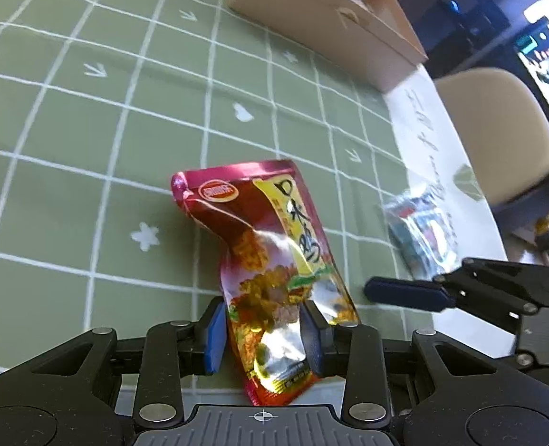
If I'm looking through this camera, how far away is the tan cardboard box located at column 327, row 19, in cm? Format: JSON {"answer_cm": 28.1}
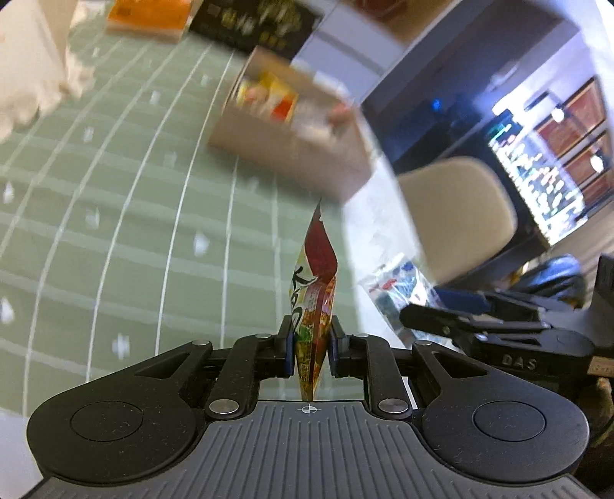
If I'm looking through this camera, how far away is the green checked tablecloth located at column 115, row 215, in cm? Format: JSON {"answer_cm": 19.9}
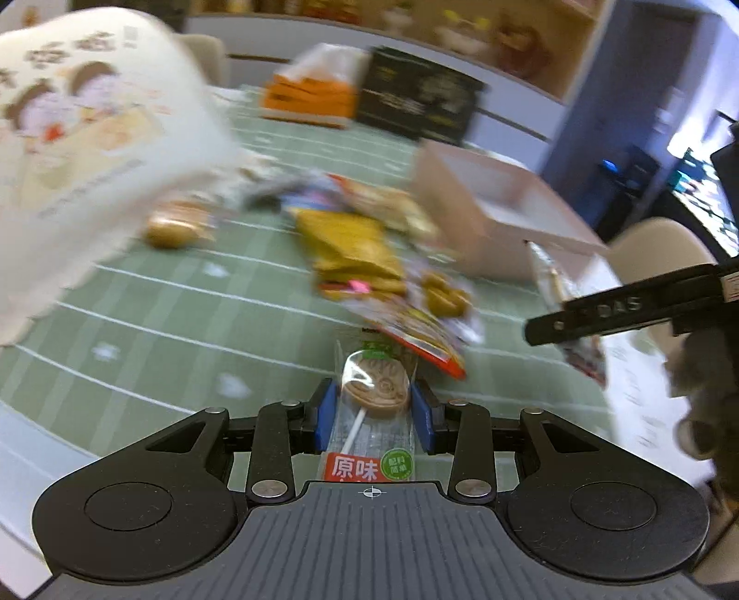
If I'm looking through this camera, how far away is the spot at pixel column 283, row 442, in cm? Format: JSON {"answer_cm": 7.6}
